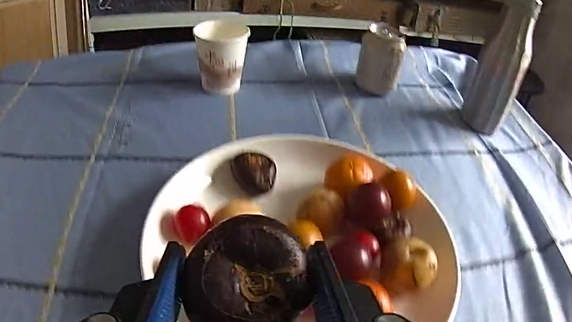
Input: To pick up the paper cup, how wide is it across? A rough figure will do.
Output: Something like 59 millimetres.
